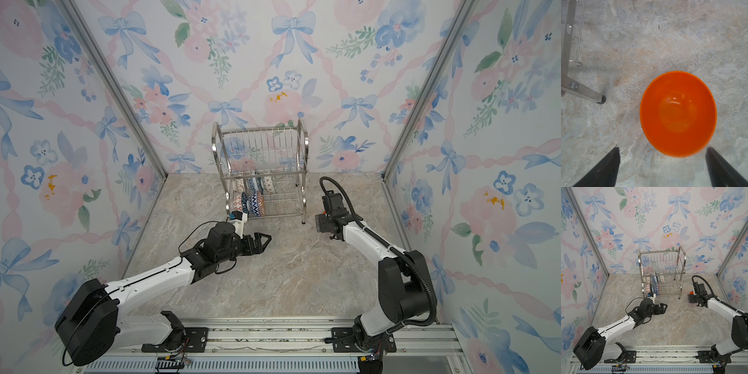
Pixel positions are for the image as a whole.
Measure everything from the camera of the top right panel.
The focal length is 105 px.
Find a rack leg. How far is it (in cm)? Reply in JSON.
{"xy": [600, 99], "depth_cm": 17.6}
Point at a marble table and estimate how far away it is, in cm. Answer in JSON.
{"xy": [732, 48], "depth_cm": 25.8}
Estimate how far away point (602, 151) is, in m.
0.176
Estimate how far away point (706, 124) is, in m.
0.161
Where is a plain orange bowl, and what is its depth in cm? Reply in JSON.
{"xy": [678, 113], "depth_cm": 18.4}
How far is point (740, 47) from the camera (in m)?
0.264
